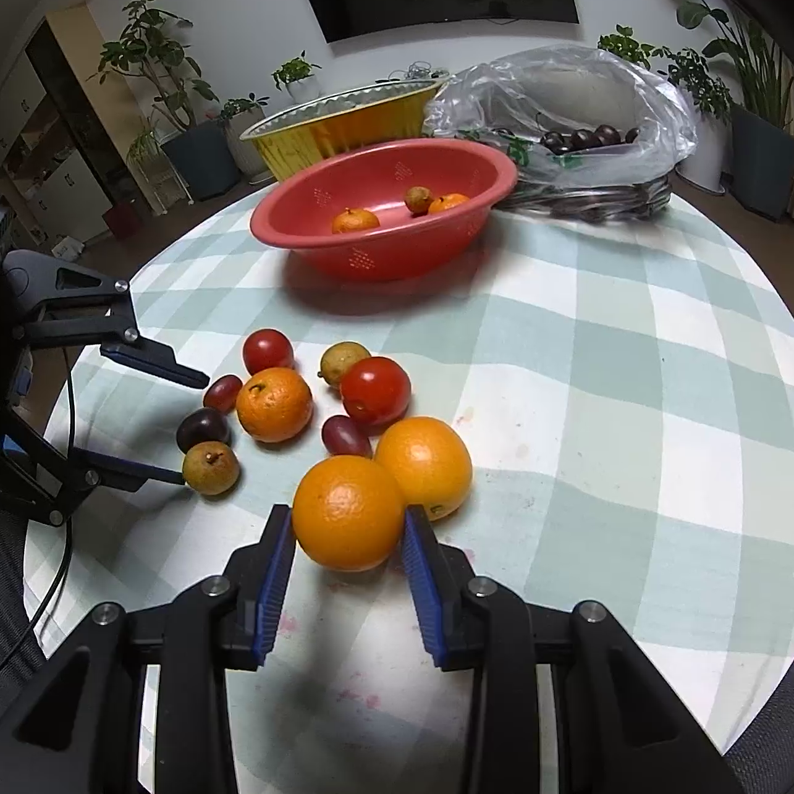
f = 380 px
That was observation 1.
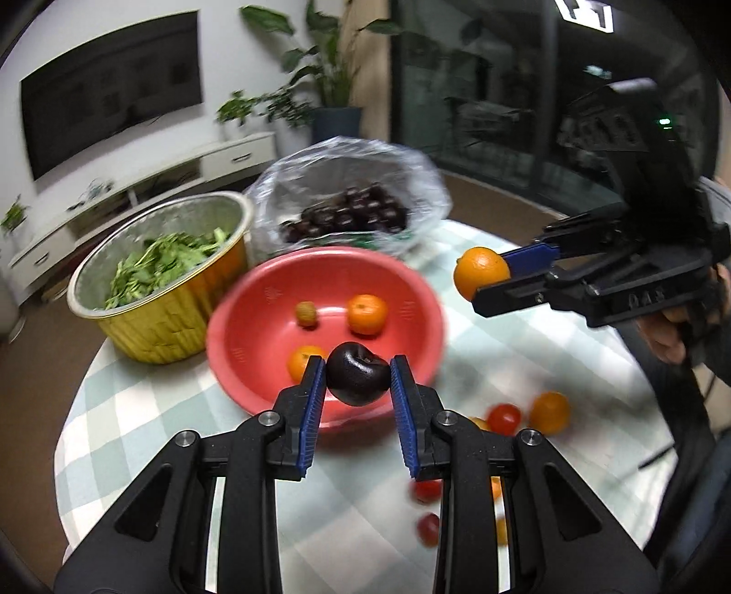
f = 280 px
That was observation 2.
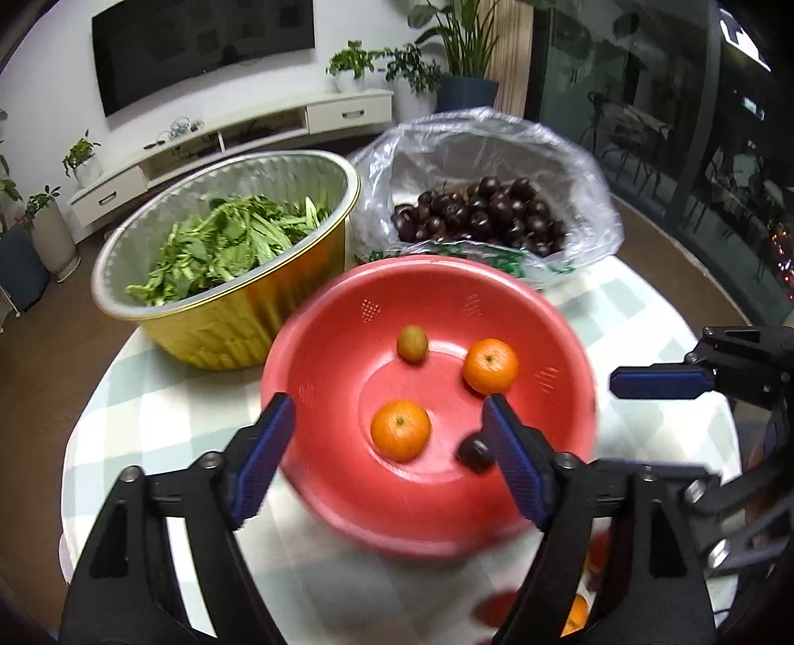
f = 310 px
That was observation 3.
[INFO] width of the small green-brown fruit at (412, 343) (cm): 2.3
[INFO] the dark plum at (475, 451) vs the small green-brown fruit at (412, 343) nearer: dark plum
